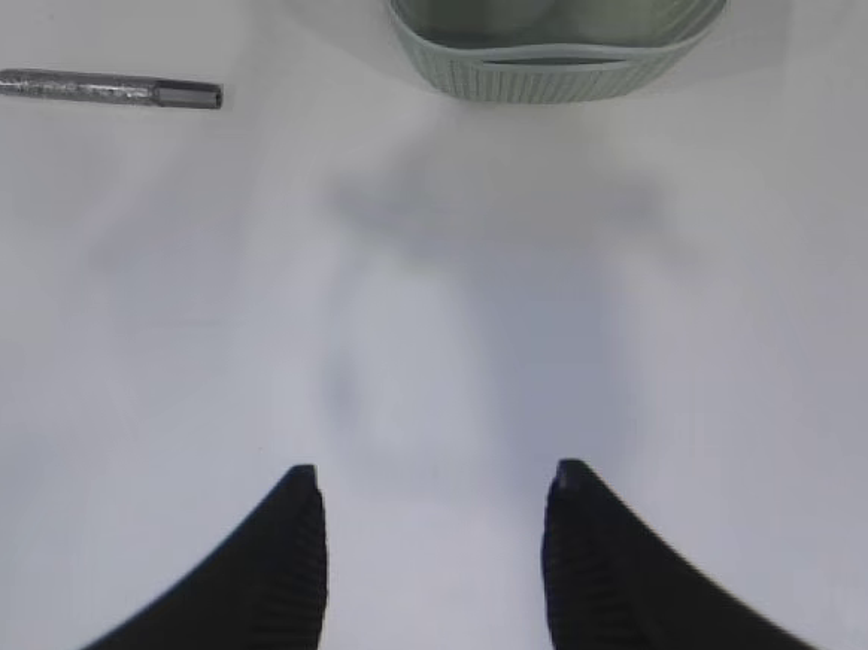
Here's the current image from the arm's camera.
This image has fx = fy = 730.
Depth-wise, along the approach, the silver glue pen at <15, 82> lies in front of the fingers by 13 inches.
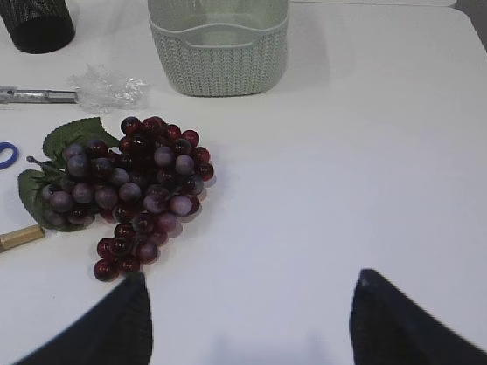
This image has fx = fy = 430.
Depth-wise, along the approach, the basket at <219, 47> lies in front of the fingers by 14 inches.
